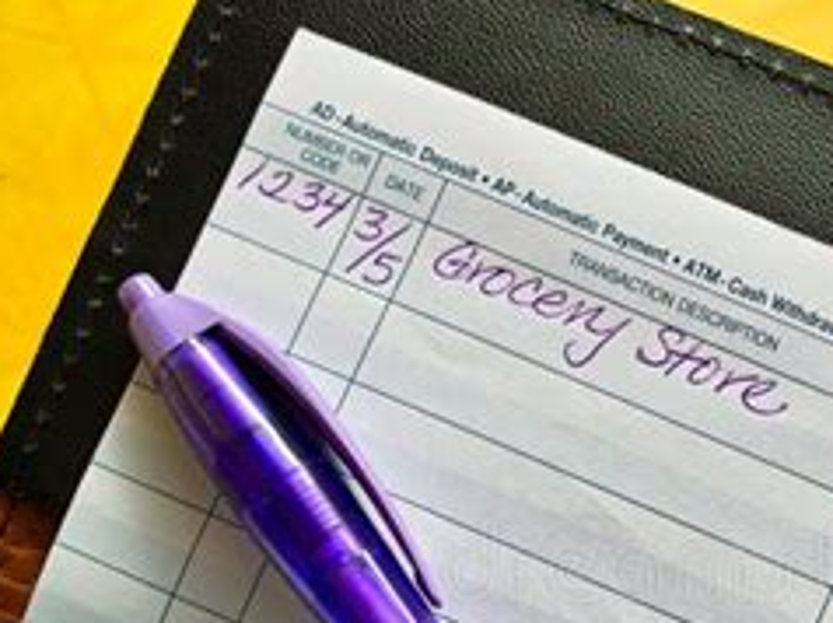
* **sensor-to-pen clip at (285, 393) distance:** 10 in
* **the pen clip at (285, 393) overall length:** 2 in
